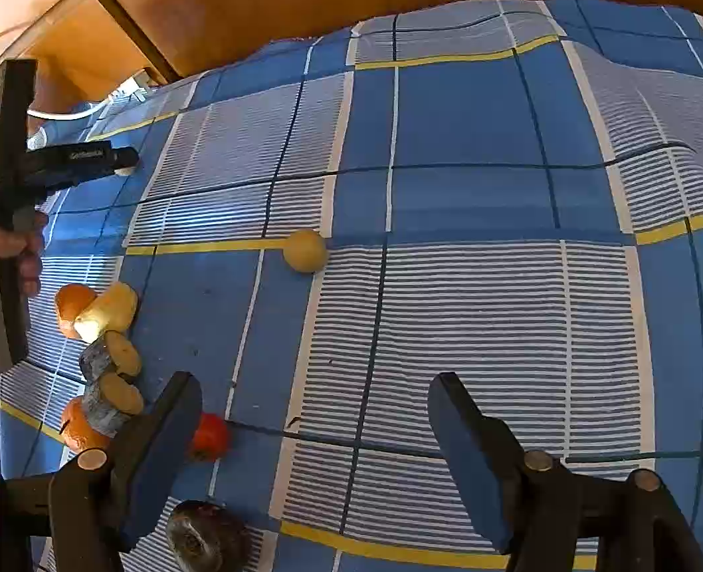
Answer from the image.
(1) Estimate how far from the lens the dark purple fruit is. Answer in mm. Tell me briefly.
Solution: I'd say 154 mm.
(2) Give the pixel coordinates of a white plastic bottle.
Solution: I can't tell, because I don't see any white plastic bottle.
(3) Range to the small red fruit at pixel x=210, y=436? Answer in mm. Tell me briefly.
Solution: I'd estimate 183 mm.
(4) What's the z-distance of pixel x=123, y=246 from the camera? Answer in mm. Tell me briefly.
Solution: It's about 291 mm away.
